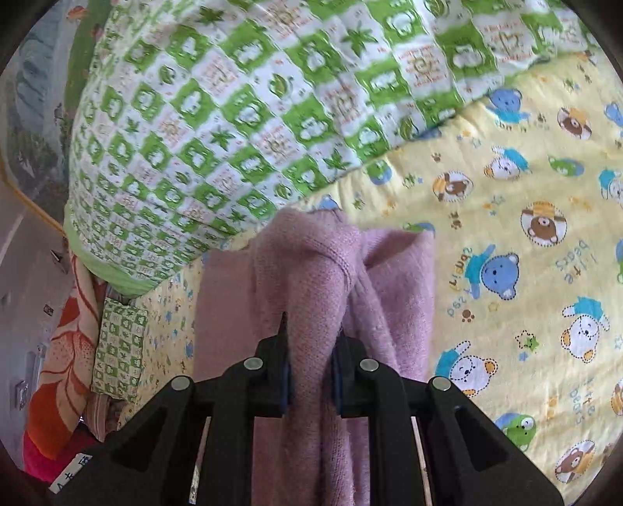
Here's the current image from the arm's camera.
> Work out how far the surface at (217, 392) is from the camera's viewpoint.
6.2 centimetres.
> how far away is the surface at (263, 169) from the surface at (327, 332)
20.0 centimetres.
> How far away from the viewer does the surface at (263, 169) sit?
23.9 centimetres.
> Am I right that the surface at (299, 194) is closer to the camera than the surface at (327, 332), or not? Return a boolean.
False
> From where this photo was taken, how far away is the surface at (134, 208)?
29.5 centimetres.
